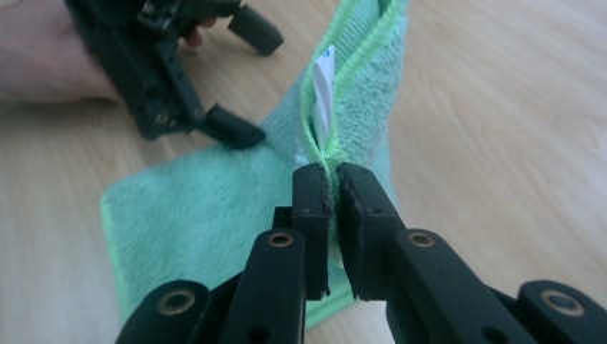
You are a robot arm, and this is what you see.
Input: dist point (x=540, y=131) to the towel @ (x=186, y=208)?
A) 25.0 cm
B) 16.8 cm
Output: A)
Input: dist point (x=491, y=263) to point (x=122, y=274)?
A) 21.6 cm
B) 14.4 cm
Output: A)
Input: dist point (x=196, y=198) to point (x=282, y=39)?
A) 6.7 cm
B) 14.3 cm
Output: B)
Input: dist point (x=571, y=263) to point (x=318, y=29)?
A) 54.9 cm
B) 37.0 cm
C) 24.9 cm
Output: C)
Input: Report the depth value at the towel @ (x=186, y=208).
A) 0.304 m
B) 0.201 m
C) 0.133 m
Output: B)
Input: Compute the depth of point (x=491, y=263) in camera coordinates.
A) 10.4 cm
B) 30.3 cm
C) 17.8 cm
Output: C)
